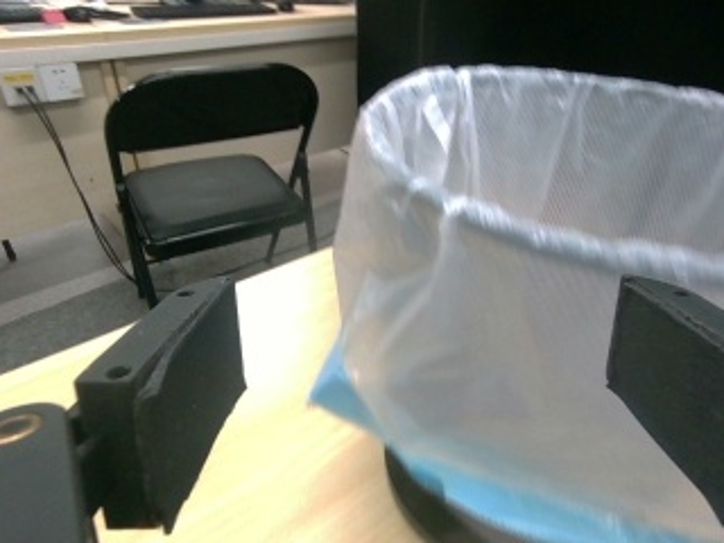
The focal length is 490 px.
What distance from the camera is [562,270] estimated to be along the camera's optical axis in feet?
0.498

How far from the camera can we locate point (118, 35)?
130.1 centimetres

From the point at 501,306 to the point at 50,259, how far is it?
6.045ft

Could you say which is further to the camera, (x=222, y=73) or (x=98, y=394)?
(x=222, y=73)

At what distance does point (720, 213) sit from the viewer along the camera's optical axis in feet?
0.942

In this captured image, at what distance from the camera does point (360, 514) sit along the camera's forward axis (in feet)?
1.149

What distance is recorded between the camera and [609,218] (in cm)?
35.2

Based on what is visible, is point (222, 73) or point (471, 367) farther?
point (222, 73)

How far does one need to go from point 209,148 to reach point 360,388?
148.9cm

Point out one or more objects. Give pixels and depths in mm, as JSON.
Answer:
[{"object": "thin white bag", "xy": [578, 281], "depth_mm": 151}]

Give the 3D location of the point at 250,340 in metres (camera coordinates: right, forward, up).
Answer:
(-0.111, 0.492, -0.069)

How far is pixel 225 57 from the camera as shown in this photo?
5.018ft

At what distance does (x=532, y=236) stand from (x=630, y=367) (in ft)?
0.219

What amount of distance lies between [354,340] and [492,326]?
0.069 m

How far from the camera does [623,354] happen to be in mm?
93

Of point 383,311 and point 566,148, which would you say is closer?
point 383,311

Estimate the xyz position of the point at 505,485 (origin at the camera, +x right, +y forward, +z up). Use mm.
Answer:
(63, 211, -93)

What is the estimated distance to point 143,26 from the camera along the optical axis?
138.0cm
